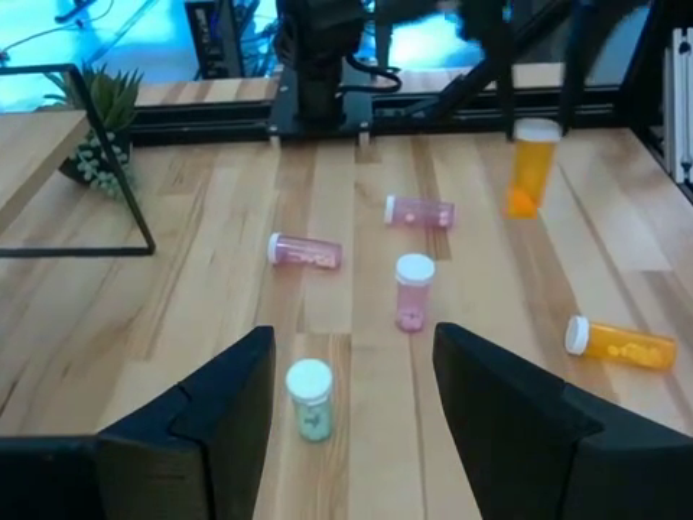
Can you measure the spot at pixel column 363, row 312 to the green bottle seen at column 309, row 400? roughly 12.9 cm
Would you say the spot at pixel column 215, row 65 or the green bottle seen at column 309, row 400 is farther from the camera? the spot at pixel column 215, row 65
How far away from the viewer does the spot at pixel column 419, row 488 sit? roughly 28.2 cm
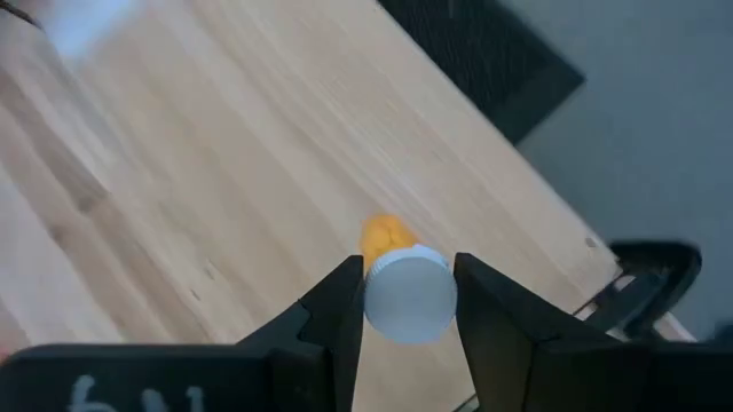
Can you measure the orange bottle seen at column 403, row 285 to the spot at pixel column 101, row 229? roughly 44.1 cm
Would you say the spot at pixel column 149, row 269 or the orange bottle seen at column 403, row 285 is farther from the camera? the spot at pixel column 149, row 269
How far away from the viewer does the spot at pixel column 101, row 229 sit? roughly 41.1 cm
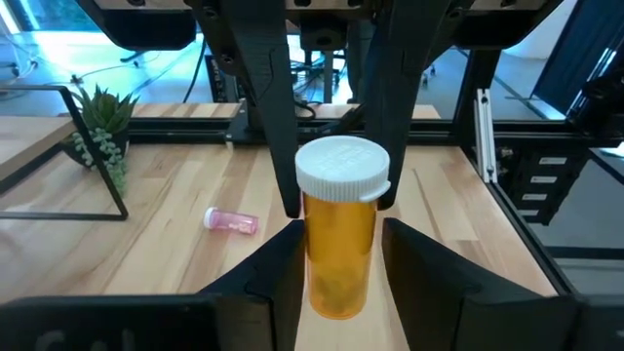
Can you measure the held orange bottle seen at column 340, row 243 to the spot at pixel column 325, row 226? roughly 0.7 cm
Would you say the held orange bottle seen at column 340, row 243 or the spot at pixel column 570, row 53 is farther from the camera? the spot at pixel column 570, row 53
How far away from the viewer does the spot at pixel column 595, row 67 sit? roughly 239.3 cm
